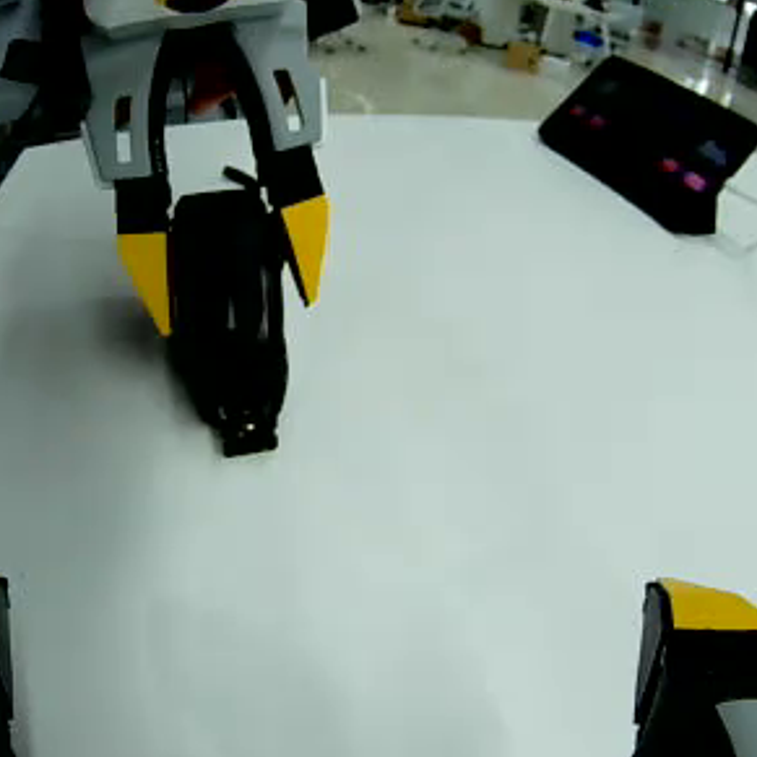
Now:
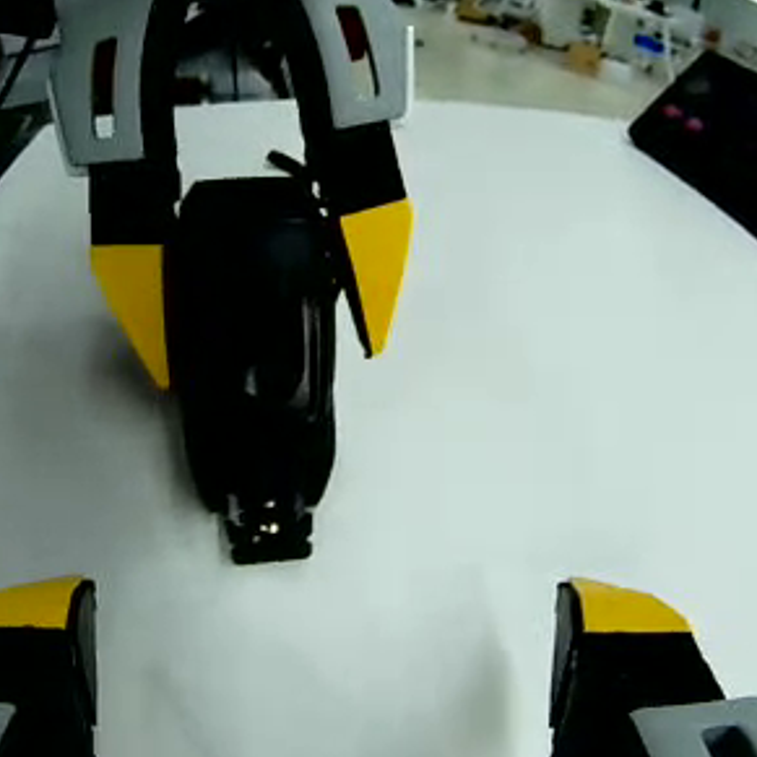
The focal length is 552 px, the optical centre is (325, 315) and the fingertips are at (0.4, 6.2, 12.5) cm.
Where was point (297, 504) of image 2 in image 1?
[265, 409]
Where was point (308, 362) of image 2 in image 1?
[266, 309]
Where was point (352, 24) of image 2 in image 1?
[284, 81]
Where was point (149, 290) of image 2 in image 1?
[157, 264]
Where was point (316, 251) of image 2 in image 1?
[266, 234]
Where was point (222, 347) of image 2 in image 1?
[209, 296]
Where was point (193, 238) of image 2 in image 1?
[183, 230]
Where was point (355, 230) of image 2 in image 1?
[291, 218]
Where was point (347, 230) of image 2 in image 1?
[286, 218]
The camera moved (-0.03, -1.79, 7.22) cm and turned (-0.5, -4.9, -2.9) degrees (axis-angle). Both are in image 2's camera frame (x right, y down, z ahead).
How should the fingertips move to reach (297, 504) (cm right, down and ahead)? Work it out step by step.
Match in image 1: (265, 409)
Lens distortion: small
With the camera's turn undone = (265, 409) rotated by (0.5, 4.9, 2.9) degrees = (308, 402)
Shift in y = 402 - 504 = -102 px
Pixels from centre = 402 - 315 = 87 px
Depth = (focal length × move down - pixels from centre × move ahead) / shift = (552 × (-1.79) - 87 × 7.22) / (-102) = (-988.08 - 628.14) / (-102) = -1616.22 / (-102) = 15.8 cm
Right of the camera ≈ -0.8 cm
Down from the camera ≈ 5.7 cm
Offset = (right, down, depth) - fingertips = (-0.8, 5.7, 15.8) - (0.4, 6.2, 12.5) = (-1.2, -0.5, 3.3) cm
Between the fingers? no
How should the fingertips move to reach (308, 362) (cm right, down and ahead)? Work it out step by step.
Match in image 1: (266, 309)
Lens distortion: small
With the camera's turn undone = (266, 309) rotated by (0.5, 4.9, 2.9) degrees = (314, 302)
Shift in y = 302 - 362 = -60 px
Pixels from centre = 302 - 315 = -13 px
Depth = (focal length × move down - pixels from centre × move ahead) / shift = (552 × (-1.79) - (-13) × 7.22) / (-60) = (-988.08 - (-93.86)) / (-60) = -894.22 / (-60) = 14.9 cm
Right of the camera = (x - centre x) × depth / focal length = (308 - 325) × 14.9 / 552 = -0.5 cm
Down from the camera = (y - centre y) × depth / focal length = (362 - 315) × 14.9 / 552 = 1.3 cm
Offset = (right, down, depth) - fingertips = (-0.5, 1.3, 14.9) - (0.4, 6.2, 12.5) = (-0.9, -4.9, 2.4) cm
Between the fingers? no
